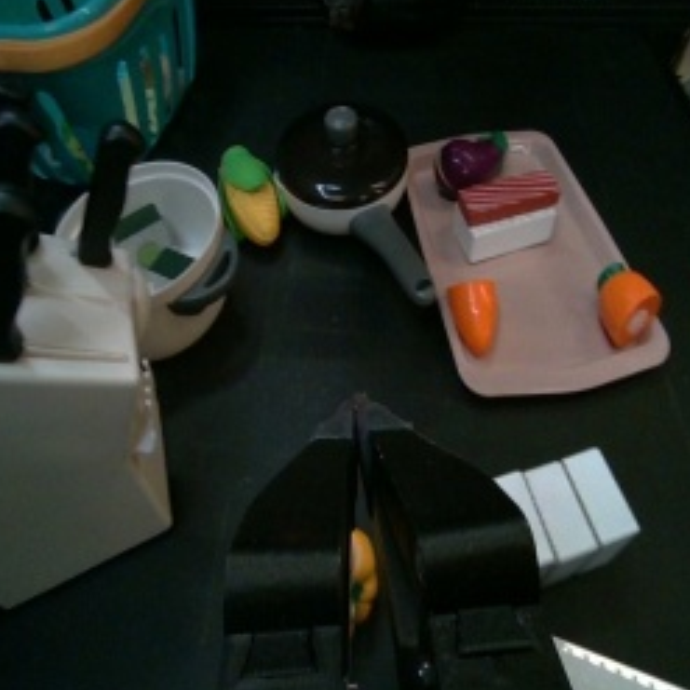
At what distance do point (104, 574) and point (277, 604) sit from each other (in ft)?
0.830

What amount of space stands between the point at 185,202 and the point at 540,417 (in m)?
0.308

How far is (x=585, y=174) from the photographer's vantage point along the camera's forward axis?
42.7 cm

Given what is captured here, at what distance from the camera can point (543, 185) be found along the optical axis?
1.196 feet

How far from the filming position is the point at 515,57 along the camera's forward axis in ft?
1.773

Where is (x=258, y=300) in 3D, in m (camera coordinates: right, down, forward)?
(-0.073, -0.028, 0.369)

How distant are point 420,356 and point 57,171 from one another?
1.272 ft

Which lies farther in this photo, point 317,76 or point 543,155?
point 317,76

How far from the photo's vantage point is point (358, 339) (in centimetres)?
34.4

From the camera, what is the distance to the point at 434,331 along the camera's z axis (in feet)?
1.128

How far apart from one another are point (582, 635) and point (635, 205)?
306mm

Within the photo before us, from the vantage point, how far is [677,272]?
361 mm

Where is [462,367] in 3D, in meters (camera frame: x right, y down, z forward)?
(0.084, 0.012, 0.313)

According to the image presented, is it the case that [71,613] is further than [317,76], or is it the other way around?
[317,76]

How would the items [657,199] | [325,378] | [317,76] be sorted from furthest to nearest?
[317,76] > [657,199] > [325,378]

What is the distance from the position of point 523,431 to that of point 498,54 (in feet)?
1.344

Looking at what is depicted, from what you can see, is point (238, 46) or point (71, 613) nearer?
point (71, 613)

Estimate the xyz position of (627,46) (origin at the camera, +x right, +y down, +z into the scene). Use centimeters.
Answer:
(35.2, -28.0, 54.0)

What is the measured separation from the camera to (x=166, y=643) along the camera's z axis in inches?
9.75

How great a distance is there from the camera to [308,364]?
0.335 meters

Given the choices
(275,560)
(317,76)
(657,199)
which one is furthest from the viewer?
(317,76)

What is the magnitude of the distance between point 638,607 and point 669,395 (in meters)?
0.124

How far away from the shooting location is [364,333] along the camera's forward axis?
346 millimetres
